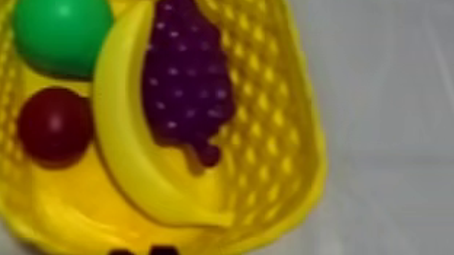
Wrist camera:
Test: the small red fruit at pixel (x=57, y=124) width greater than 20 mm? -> Yes
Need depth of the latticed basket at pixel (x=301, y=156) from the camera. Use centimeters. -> 31 cm or so.
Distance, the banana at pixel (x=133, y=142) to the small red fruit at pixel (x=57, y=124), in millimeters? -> The distance is about 46 mm.
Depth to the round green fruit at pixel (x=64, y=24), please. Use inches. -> Estimated at 13 in.
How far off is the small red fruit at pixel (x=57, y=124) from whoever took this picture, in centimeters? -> I'd estimate 32 cm.
